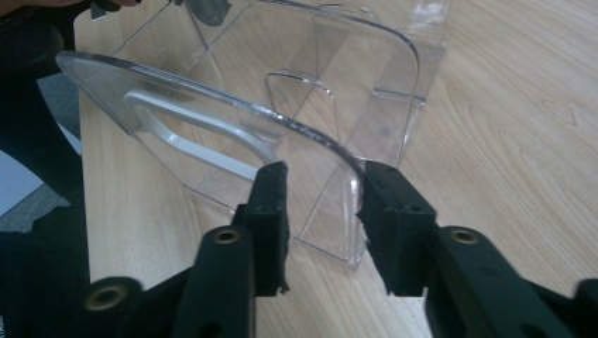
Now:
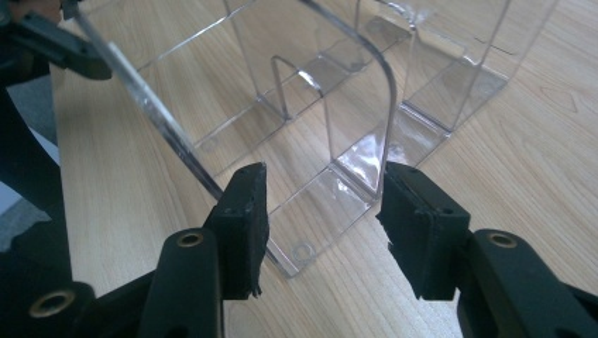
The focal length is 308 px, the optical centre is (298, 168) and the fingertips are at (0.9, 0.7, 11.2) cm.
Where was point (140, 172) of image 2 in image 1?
[154, 163]
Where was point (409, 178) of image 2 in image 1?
[386, 176]
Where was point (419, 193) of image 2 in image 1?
[392, 191]
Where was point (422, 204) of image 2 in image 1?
[392, 202]
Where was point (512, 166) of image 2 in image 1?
[507, 174]
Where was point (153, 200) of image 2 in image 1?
[165, 191]
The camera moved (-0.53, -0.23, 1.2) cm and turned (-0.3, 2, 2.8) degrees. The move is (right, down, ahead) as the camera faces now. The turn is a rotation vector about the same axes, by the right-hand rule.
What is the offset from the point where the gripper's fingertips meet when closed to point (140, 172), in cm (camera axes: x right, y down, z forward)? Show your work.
Same point in image 1: (154, 163)
Lens distortion: small
Without the rotation = (154, 163) rotated by (0.3, -2, -2.8) degrees = (141, 169)
Shift in y = 169 - 172 = -3 px, too small to triangulate
Estimated depth ≈ 25.8 cm
Right of the camera ≈ -13.4 cm
Down from the camera ≈ 0.3 cm
From the fingertips = (right, down, depth) - fingertips = (-13.4, 0.3, 25.8) - (0.9, 0.7, 11.2) = (-14.3, -0.4, 14.6) cm
Would closing now pinch that exact spot? no
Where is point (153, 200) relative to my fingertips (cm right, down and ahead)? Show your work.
Same point in image 1: (165, 191)
Lens distortion: small
Without the rotation = (165, 191) rotated by (0.3, -2, -2.8) degrees = (153, 197)
Shift in y = 197 - 200 = -3 px, too small to triangulate
Estimated depth ≈ 24.1 cm
Right of the camera ≈ -11.5 cm
Down from the camera ≈ 2.5 cm
From the fingertips = (right, down, depth) - fingertips = (-11.5, 2.5, 24.1) - (0.9, 0.7, 11.2) = (-12.4, 1.8, 12.9) cm
Would closing now pinch that exact spot? no
